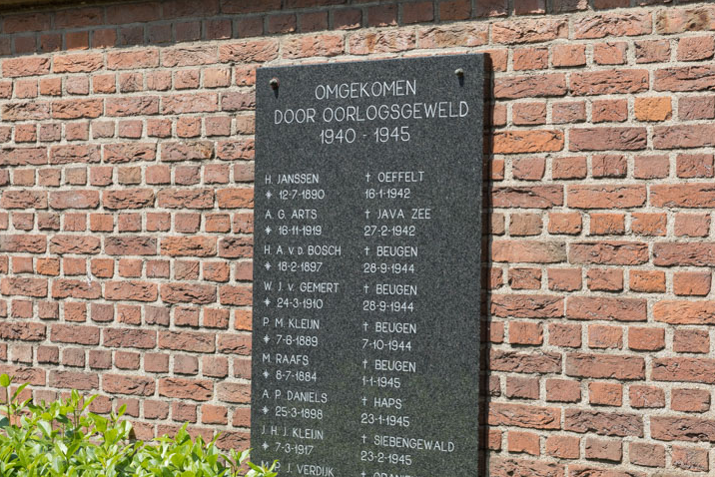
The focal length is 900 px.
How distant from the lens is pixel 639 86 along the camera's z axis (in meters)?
3.11

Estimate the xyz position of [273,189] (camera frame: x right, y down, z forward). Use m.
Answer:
(-0.34, -0.20, 3.68)

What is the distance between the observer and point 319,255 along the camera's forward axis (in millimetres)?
3576

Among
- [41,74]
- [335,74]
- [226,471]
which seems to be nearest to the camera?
[226,471]

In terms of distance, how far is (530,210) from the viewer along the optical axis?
3268mm

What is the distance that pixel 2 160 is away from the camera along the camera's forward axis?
4300 mm

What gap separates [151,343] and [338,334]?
0.92 m

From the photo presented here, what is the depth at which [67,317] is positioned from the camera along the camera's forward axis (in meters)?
4.13

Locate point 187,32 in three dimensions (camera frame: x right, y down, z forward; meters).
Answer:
(-0.73, -0.88, 3.93)

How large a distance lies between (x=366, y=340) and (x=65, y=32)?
2.04 metres

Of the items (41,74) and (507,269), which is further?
(41,74)

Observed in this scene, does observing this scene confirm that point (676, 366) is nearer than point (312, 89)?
Yes

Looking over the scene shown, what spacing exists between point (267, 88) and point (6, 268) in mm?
1579

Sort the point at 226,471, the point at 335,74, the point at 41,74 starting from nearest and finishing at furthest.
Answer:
the point at 226,471, the point at 335,74, the point at 41,74

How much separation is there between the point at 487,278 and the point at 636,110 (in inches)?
31.4

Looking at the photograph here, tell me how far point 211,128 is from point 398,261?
1043 millimetres

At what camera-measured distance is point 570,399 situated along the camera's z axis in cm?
317

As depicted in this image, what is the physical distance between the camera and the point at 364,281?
137 inches

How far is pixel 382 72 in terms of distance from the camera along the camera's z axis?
349 centimetres

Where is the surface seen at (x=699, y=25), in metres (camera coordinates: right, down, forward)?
(1.16, -0.72, 3.04)

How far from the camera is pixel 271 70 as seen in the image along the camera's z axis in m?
3.70

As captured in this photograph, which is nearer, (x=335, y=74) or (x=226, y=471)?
(x=226, y=471)

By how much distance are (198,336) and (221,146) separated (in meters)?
0.81
